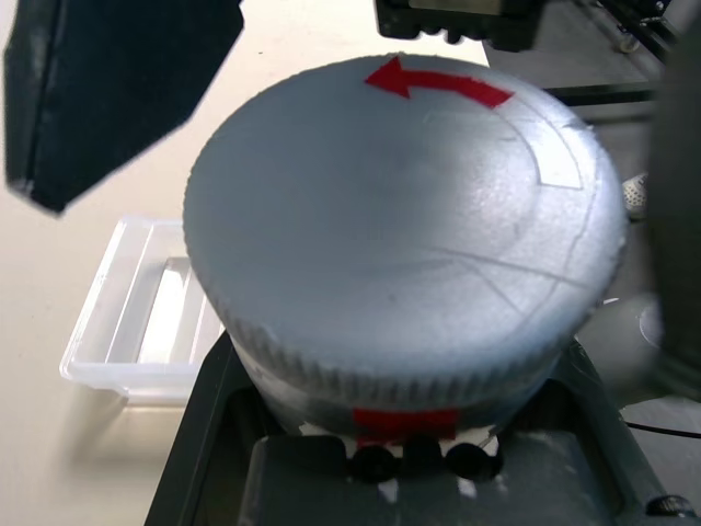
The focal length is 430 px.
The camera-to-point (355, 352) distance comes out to 52 millimeters.
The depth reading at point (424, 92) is 74 millimeters.
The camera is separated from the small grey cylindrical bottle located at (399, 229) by 59 millimeters.
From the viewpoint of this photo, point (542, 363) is 56 millimeters away.
